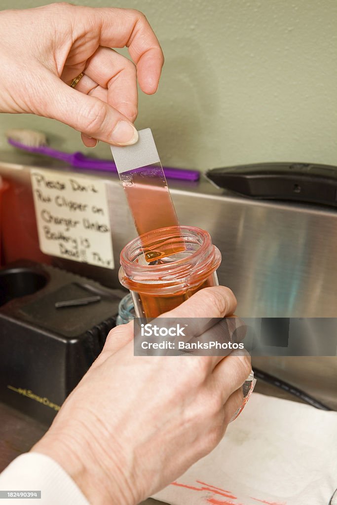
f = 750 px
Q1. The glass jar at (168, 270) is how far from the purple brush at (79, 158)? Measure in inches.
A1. ~10.2 inches.

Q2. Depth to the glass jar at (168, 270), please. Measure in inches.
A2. ~16.0 inches.

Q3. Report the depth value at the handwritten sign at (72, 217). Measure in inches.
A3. ~25.4 inches.

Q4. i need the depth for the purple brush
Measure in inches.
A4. ~25.1 inches.

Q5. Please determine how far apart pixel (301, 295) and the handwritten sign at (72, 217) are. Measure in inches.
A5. ~8.3 inches.

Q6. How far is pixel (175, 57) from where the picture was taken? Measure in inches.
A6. ~22.6 inches.

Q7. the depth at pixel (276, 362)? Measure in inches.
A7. ~23.1 inches.

